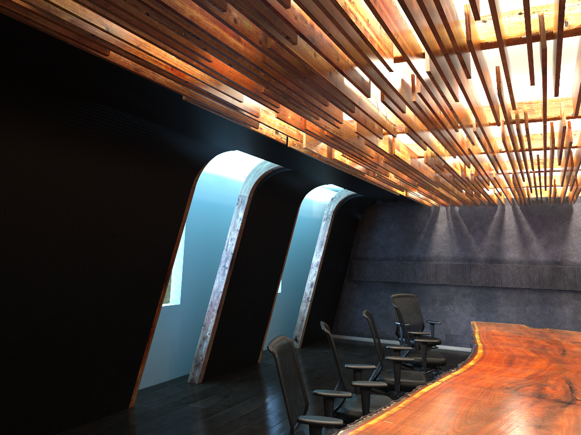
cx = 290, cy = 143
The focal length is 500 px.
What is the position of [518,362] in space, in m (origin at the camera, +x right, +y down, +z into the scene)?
(2.31, 2.22, 5.02)

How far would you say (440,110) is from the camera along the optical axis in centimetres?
401

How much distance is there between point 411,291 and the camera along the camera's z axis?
425 inches

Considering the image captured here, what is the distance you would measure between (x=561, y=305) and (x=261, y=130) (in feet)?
26.3

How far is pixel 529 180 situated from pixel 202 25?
592 centimetres

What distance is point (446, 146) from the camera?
4.94 metres

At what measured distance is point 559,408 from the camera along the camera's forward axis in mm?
3502

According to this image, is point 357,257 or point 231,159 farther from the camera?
point 357,257

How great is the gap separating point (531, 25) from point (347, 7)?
4.15ft

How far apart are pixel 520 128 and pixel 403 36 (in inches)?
95.1

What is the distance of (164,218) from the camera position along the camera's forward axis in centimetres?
582

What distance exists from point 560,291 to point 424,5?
30.7ft

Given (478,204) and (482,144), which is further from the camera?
(478,204)

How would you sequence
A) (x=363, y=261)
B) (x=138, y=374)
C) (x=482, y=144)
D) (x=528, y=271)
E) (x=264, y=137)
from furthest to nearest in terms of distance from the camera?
1. (x=363, y=261)
2. (x=528, y=271)
3. (x=138, y=374)
4. (x=264, y=137)
5. (x=482, y=144)

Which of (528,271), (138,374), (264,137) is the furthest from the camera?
(528,271)

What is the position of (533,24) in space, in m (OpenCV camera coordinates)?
(1.40, -0.68, 2.87)

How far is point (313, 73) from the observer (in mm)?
3136

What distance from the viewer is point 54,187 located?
449cm

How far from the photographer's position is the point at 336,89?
332 cm

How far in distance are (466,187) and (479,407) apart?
183 inches

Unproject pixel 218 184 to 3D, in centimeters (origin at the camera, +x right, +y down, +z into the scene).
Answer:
(-126, 73, 875)

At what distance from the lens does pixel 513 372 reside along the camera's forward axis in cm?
458
